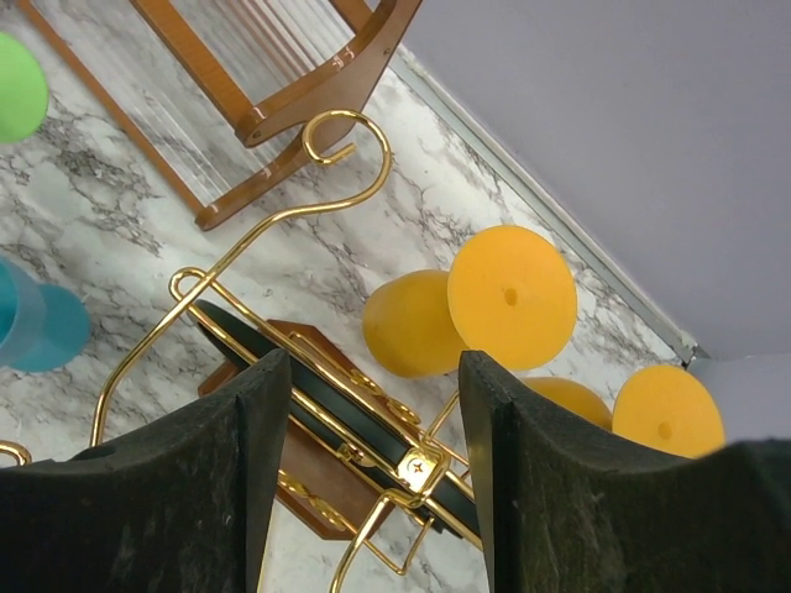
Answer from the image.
How far left/right must the TCP travel to sit in line with the curled gold hook at pixel (314, 209)? A rough figure will do. Spell it out.
three centimetres left
Along the approach vector, what's the offset from the TCP to the curled gold hook at pixel (314, 209)? A rough figure will do. Spell it out.
ten centimetres
